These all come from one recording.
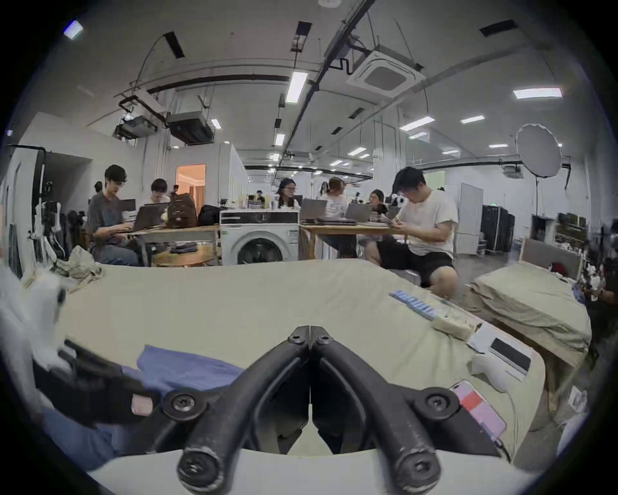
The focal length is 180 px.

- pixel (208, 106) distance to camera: 435 centimetres
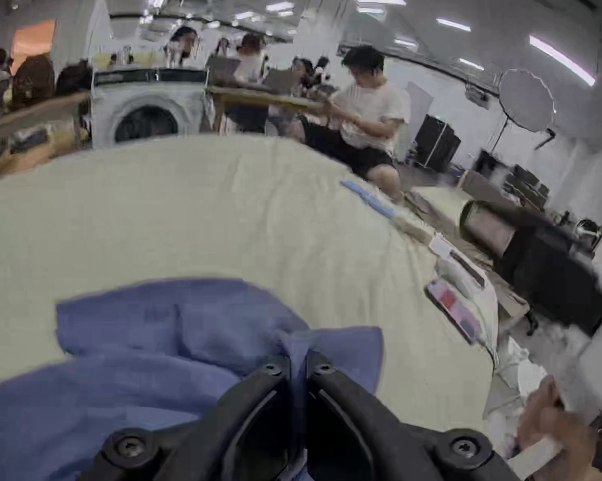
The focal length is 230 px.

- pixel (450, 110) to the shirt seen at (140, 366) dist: 686 centimetres
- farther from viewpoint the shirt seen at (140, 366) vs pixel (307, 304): pixel (307, 304)
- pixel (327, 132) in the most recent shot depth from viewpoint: 138 centimetres
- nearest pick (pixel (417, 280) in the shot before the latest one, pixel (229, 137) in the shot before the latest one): pixel (417, 280) in the shot before the latest one
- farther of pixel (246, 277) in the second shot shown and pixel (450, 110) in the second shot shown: pixel (450, 110) in the second shot shown
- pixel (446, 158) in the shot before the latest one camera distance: 545 centimetres
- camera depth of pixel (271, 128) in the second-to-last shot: 609 centimetres
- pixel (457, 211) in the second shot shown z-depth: 153 centimetres
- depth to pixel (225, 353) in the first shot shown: 32 centimetres
